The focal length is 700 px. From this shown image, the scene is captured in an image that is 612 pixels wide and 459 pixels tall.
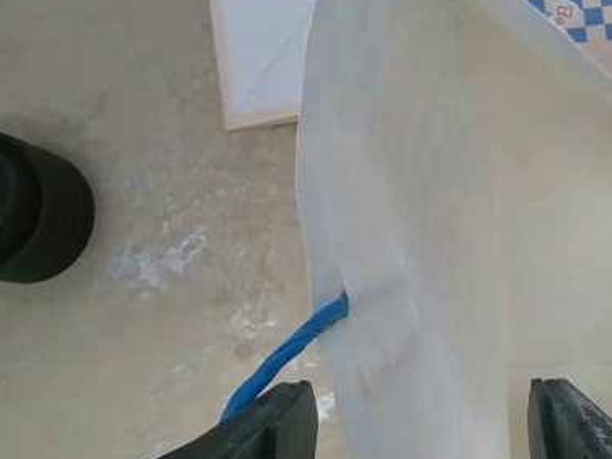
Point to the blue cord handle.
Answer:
(291, 347)

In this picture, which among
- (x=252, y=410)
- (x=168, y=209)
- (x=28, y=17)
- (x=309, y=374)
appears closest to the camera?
(x=252, y=410)

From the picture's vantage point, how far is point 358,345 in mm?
166

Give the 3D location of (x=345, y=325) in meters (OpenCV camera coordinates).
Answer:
(0.010, 0.022, 0.163)

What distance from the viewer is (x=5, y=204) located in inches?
17.54

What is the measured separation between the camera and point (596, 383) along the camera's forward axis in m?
0.335

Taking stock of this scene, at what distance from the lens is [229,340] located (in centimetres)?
47.1

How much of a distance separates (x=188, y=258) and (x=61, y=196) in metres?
0.083

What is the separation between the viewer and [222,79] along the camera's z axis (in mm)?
497

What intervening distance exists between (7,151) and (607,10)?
0.371 m

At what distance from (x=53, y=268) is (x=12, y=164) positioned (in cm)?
7.4

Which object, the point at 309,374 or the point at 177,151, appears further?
the point at 177,151

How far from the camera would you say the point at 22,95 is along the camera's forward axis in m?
0.533

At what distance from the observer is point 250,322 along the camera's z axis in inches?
18.51

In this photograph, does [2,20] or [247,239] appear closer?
[247,239]

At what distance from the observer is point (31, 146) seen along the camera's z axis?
0.480m

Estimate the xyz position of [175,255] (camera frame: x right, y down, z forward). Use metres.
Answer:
(-0.082, 0.018, 0.489)
